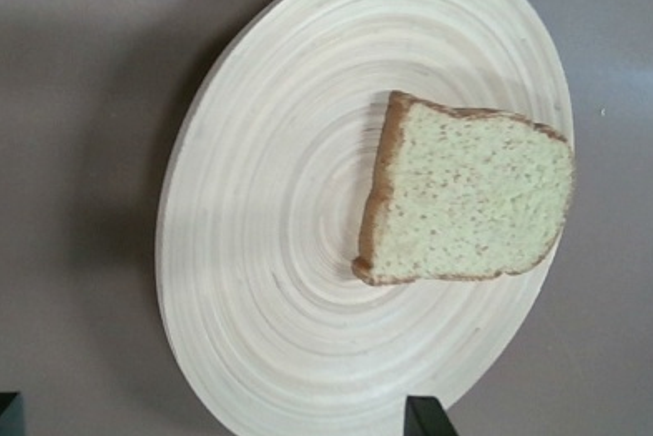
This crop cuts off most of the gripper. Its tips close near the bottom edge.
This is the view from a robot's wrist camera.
I need to point straight at the bread near column 472, row 187. How much left/right, how much up/down? A rough figure will do. 15 centimeters right, 4 centimeters up
Distance from the jaw tips to the bread near column 472, row 187 along the approach axis? A rough figure will do. around 25 centimeters
i need the depth for the plate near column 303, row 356
A rough figure will do. around 40 centimeters
